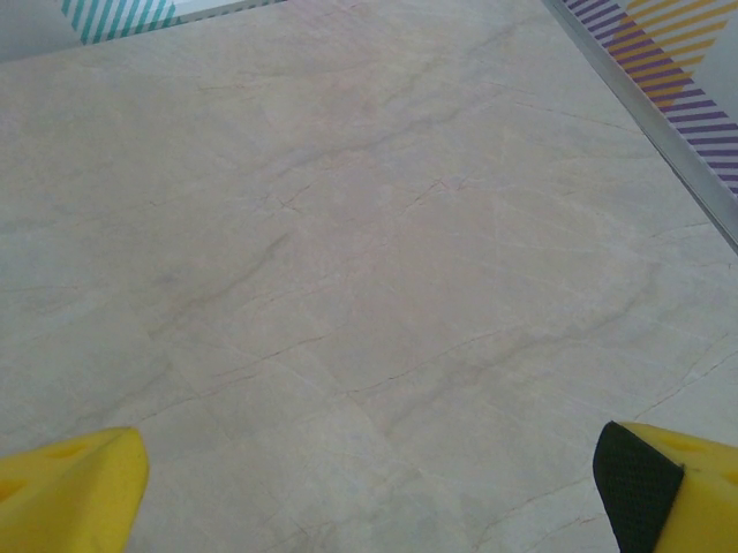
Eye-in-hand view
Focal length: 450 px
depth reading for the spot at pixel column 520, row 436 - 210 millimeters
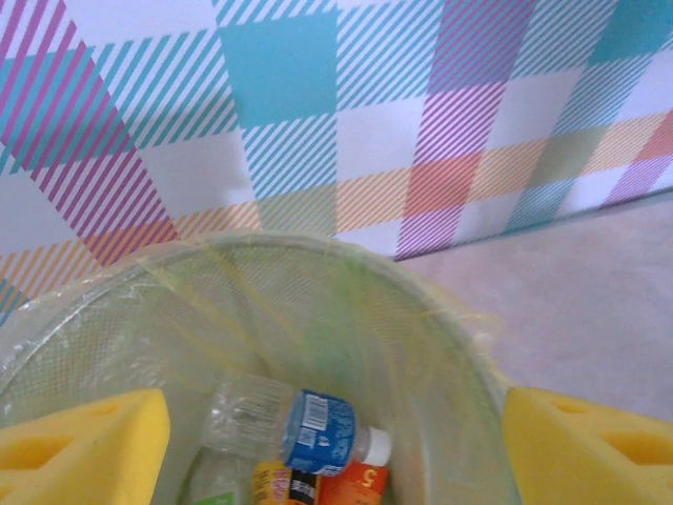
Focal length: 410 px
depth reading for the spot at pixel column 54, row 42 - 266 millimeters
